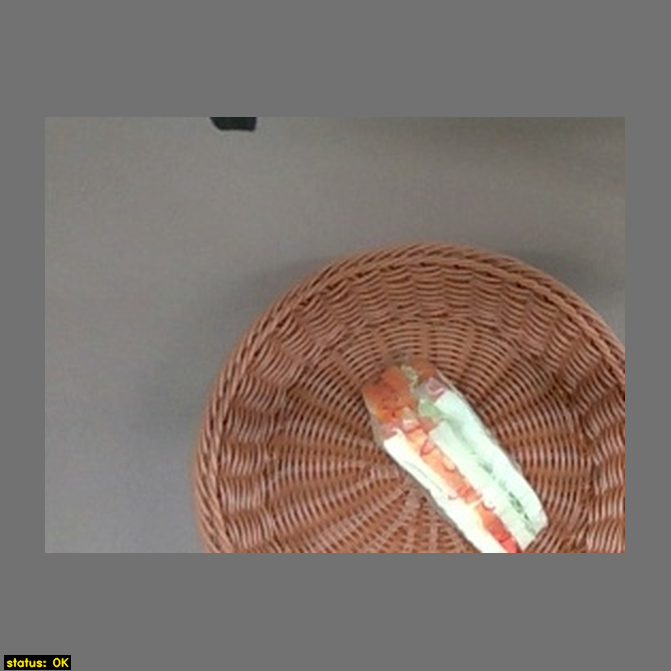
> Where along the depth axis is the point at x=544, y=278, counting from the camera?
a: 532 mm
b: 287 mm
a
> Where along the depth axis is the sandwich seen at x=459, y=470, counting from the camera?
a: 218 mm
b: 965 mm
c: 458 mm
c
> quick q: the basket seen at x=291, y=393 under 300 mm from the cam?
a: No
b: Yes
a
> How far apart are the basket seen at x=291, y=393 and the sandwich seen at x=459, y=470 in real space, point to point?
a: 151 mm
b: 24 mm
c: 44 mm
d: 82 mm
a
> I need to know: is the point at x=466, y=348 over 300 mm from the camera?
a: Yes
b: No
a
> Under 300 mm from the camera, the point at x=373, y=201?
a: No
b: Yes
a
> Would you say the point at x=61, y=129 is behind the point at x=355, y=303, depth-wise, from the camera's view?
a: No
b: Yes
b
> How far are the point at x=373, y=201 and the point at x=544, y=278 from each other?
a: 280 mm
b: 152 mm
b
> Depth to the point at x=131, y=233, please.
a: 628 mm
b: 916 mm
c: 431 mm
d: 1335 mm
a
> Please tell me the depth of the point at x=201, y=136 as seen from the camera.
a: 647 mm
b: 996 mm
a
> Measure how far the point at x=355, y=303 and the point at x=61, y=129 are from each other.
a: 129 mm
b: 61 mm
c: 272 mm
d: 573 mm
c
